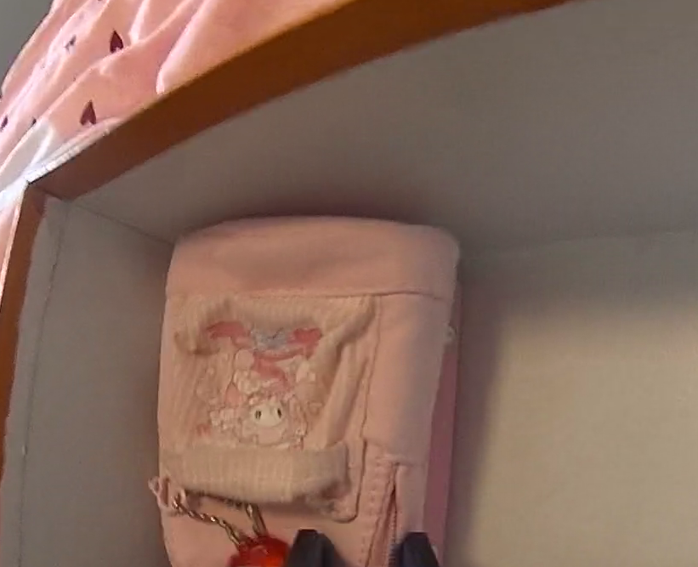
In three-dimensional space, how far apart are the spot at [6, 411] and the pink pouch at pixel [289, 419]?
0.08 m

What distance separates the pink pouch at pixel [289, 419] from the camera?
0.15 m

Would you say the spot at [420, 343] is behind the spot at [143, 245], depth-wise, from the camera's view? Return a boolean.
false

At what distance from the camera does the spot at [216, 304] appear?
0.18 m

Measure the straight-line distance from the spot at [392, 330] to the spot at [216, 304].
0.06 m

